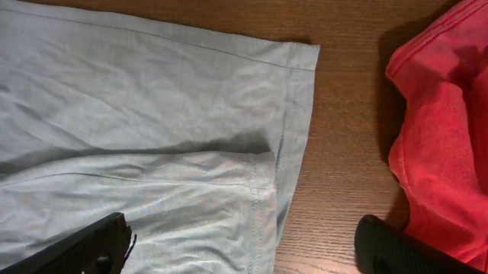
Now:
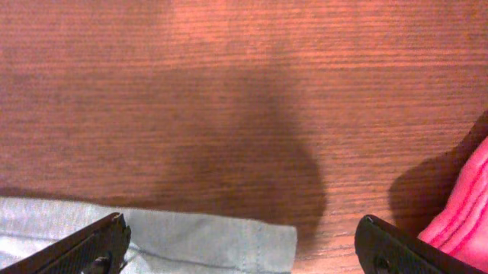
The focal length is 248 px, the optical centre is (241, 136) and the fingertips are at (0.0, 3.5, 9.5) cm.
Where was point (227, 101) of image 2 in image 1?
out of view
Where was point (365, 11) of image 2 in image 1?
out of view
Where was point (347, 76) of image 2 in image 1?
out of view
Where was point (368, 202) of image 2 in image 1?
[365, 43]
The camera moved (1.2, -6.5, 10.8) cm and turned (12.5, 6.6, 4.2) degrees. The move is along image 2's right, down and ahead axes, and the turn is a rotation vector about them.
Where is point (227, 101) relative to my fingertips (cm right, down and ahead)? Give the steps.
Match in image 1: out of view, so can't triangulate
Depth by eye ≈ 11.7 cm
Right of the camera = (x - centre x) * depth / focal length = (227 - 241) * 11.7 / 248 = -0.7 cm
Down from the camera = (y - centre y) * depth / focal length = (101 - 136) * 11.7 / 248 = -1.7 cm
Offset = (right, down, depth) - fingertips = (-0.7, -1.7, 11.7) - (0.0, 3.5, 9.5) = (-0.7, -5.2, 2.2) cm
Between the fingers? no
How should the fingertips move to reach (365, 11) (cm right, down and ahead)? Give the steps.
Match in image 1: out of view, so can't triangulate
Depth by eye ≈ 13.3 cm
Right of the camera = (x - centre x) * depth / focal length = (365 - 241) * 13.3 / 248 = 6.7 cm
Down from the camera = (y - centre y) * depth / focal length = (11 - 136) * 13.3 / 248 = -6.7 cm
Offset = (right, down, depth) - fingertips = (6.7, -6.7, 13.3) - (0.0, 3.5, 9.5) = (6.7, -10.2, 3.8) cm
Between the fingers? no
